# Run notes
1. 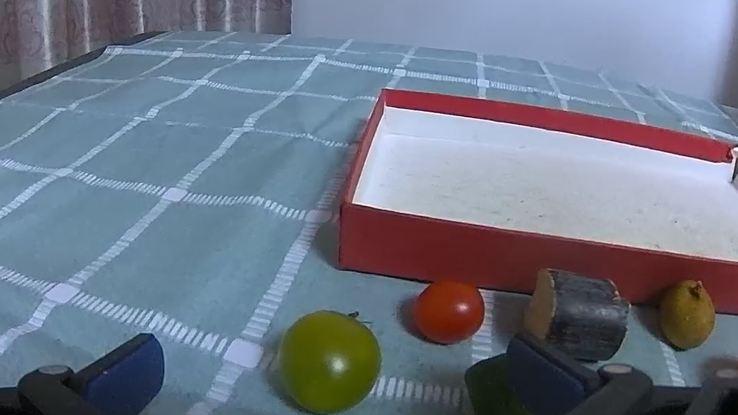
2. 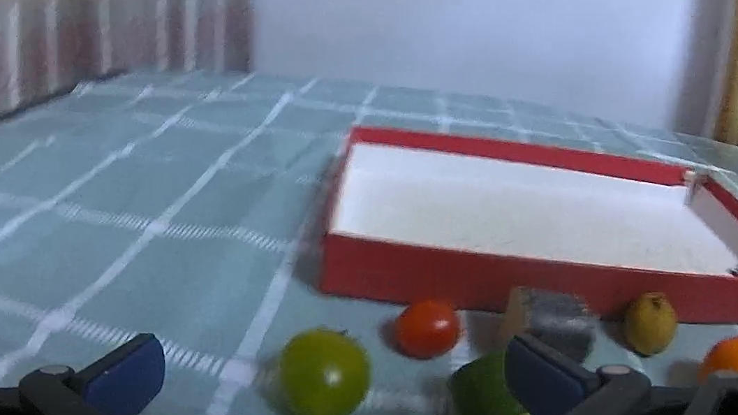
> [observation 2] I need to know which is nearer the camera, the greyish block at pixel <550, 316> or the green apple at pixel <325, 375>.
green apple
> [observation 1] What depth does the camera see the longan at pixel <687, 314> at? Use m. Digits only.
0.185
